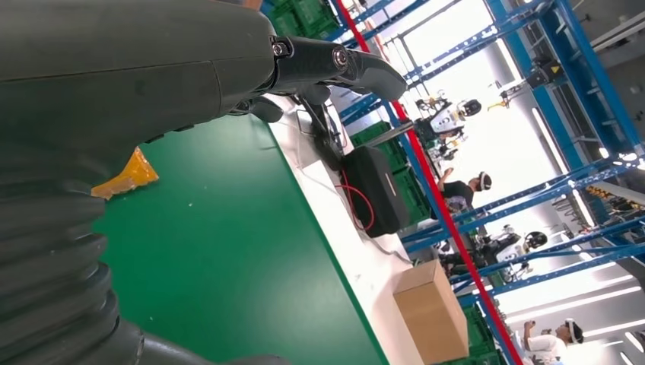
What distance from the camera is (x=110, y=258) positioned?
0.901 ft

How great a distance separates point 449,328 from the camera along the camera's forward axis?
0.80 metres
